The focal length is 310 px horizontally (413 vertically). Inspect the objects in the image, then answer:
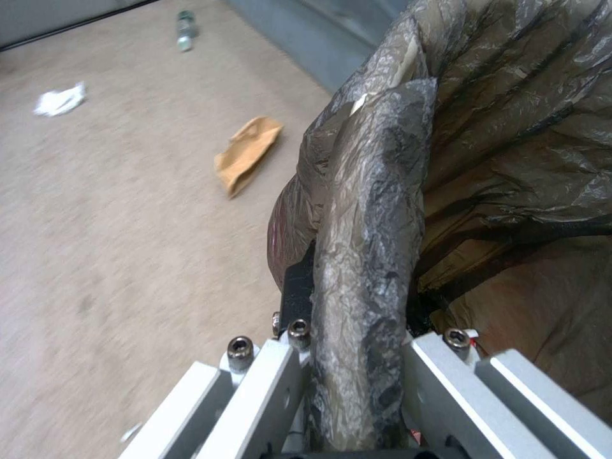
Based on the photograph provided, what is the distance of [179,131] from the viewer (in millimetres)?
854

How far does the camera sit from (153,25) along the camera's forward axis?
1.21 metres

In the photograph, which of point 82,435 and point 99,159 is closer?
point 82,435

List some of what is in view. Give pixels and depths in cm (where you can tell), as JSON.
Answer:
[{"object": "white tissue", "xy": [60, 100], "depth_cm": 98.8}, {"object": "brown paper bag", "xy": [245, 153], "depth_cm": 72.3}, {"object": "black bag liner", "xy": [375, 210]}]

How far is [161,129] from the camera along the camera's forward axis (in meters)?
0.86

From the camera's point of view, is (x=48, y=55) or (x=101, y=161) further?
(x=48, y=55)

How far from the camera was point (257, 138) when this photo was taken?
74.9 centimetres

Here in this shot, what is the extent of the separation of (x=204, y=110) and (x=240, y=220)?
37.2cm

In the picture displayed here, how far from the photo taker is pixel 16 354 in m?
0.54

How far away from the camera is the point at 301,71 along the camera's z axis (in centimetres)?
96.6

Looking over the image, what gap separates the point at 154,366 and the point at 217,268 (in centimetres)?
16.7

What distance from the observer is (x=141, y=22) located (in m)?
1.23

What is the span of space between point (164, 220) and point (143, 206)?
0.07 meters

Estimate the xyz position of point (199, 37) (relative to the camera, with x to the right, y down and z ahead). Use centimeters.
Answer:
(-38.8, -53.6, 113.2)

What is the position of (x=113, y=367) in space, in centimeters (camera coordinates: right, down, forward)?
(-32.0, 17.0, 51.4)

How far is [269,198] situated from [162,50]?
0.74m

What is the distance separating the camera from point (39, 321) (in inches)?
22.51
